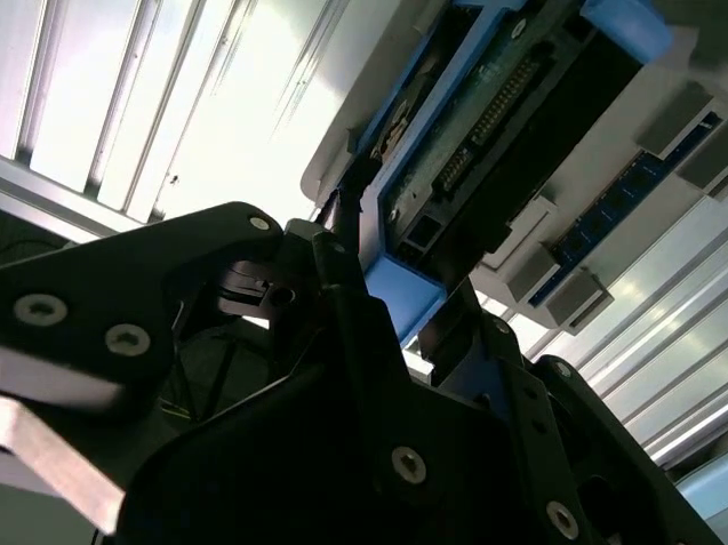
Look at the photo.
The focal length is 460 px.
By my estimate, the surface at x=169, y=66 is 237 millimeters from the camera.
Between the surface at x=295, y=200 and the surface at x=215, y=258, the one more in the foreground is the surface at x=215, y=258.
Looking through the camera, the surface at x=514, y=297 is about 286 millimeters away.
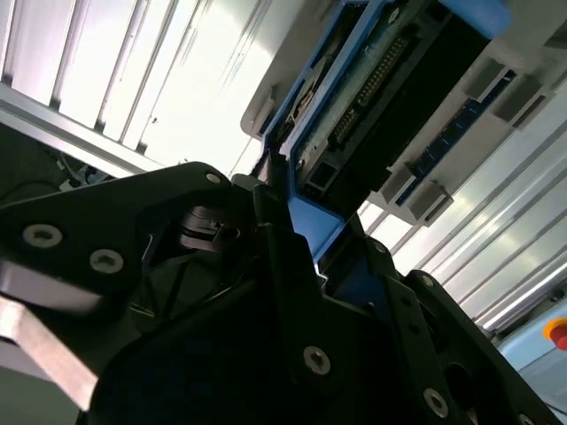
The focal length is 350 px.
By my estimate, the surface at x=81, y=65 is 289 millimeters from the camera.
Between the surface at x=433, y=392 and the surface at x=477, y=370, the one more in the foreground is the surface at x=433, y=392.
Looking through the camera, the surface at x=512, y=391 is about 84 millimeters away.
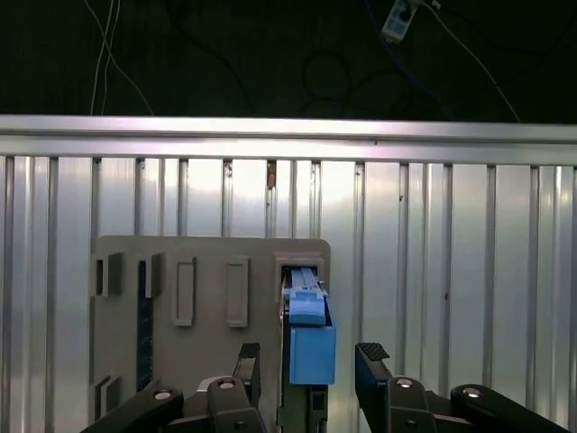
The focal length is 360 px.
By my estimate, the surface at x=563, y=229 is 321 millimeters from the camera.
Between the surface at x=61, y=36 and the surface at x=109, y=297, the one more in the foreground is the surface at x=109, y=297.
Looking through the camera, the surface at x=293, y=341 is about 162 millimeters away.
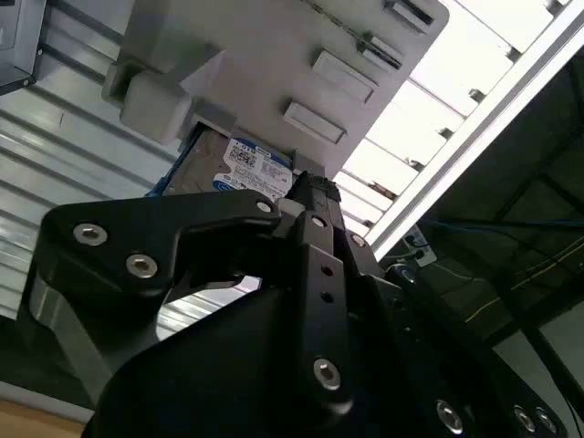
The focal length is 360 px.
By my estimate, the surface at x=319, y=42 is 289 millimeters from the camera.
Between the surface at x=321, y=230 and the surface at x=473, y=117, the one more in the foreground is the surface at x=321, y=230.
Looking through the camera, the surface at x=478, y=85 is about 313 millimeters away.
